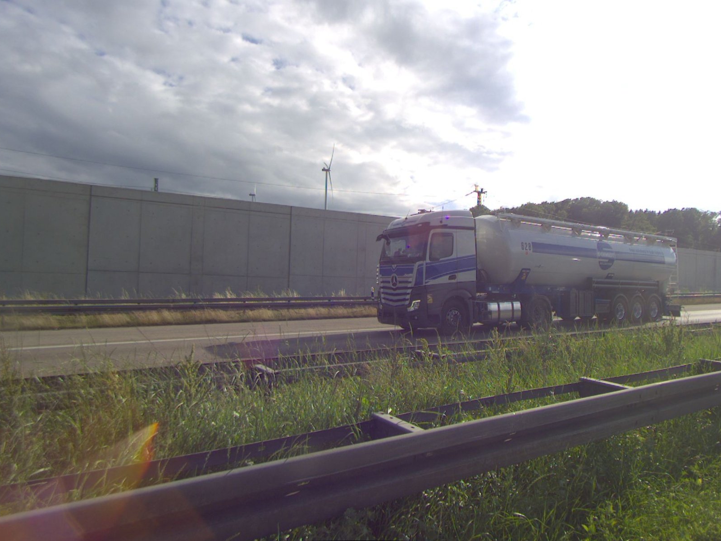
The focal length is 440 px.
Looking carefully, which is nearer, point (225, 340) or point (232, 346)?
point (232, 346)

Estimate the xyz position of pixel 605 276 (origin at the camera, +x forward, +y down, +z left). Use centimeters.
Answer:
(1778, 22, -987)

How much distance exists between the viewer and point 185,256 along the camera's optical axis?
23.1 metres

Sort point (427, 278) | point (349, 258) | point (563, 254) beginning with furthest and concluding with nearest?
point (349, 258) > point (563, 254) > point (427, 278)

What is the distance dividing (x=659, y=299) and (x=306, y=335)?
649 inches

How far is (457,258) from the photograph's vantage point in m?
13.6

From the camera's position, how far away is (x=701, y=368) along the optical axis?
4.45m

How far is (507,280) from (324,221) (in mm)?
13944

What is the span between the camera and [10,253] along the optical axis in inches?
764

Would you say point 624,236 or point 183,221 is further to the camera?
point 183,221

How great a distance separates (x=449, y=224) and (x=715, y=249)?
58077 millimetres

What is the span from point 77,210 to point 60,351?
563 inches

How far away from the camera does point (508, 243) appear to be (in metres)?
15.7

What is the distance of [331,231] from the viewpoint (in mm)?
27428

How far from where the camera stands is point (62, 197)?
66.8ft

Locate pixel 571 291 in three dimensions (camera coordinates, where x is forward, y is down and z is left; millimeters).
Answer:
(17246, 805, -8256)

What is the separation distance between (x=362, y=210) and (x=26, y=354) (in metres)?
21.6

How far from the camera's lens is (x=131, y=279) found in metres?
21.8

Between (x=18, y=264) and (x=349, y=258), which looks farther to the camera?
(x=349, y=258)

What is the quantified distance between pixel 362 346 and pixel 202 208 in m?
16.5

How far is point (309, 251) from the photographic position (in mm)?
26644

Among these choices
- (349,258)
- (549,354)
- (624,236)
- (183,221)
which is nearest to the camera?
(549,354)

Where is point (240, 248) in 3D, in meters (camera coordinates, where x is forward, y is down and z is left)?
(24.54, -1.16, 6.59)
